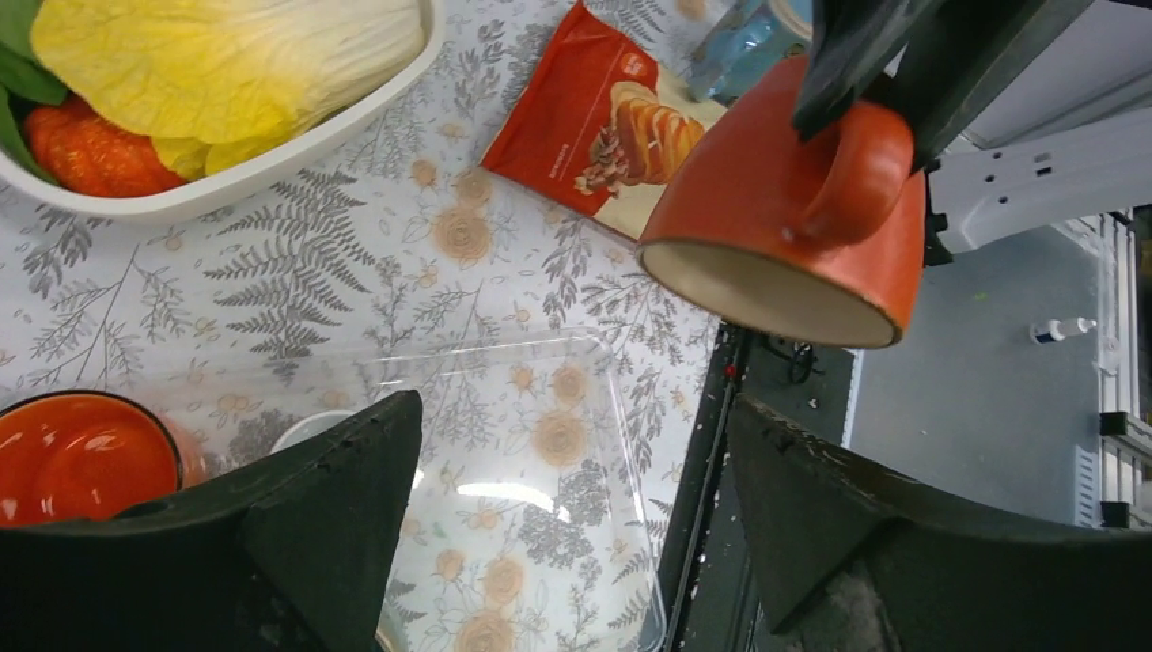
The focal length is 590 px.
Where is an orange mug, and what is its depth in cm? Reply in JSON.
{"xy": [788, 204], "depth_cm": 11.0}
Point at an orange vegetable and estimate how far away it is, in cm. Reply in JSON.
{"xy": [87, 151], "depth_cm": 30.3}
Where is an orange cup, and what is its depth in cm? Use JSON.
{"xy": [83, 455], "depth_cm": 32.3}
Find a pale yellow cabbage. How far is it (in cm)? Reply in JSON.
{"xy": [232, 61], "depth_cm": 32.3}
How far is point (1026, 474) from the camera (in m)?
0.633
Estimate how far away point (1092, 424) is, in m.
0.702
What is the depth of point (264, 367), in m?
0.376
